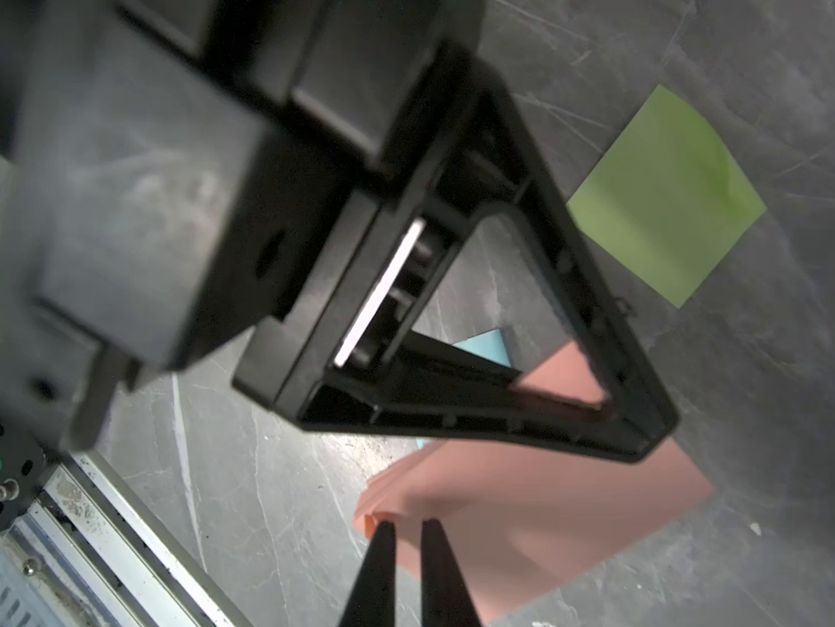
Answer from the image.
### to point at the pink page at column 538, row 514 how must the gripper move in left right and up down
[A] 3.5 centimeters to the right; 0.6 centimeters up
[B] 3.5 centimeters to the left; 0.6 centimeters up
A

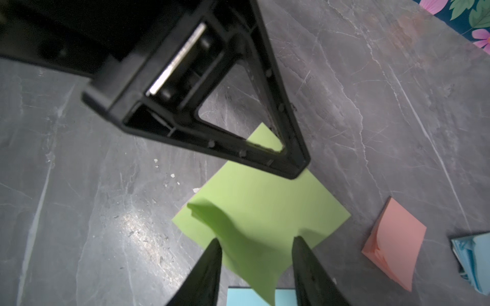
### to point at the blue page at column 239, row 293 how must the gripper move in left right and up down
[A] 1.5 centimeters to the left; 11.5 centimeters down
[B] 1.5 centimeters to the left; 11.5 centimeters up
A

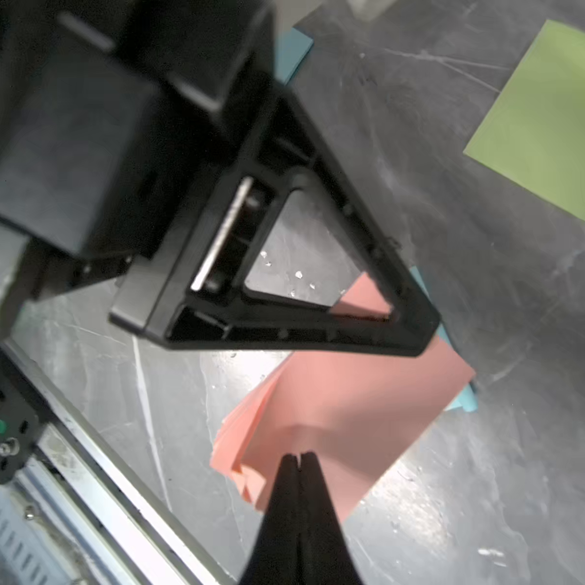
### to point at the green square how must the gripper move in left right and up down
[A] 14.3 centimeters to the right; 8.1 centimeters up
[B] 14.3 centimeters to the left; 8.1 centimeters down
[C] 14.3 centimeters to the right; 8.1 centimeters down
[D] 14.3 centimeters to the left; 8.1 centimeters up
A

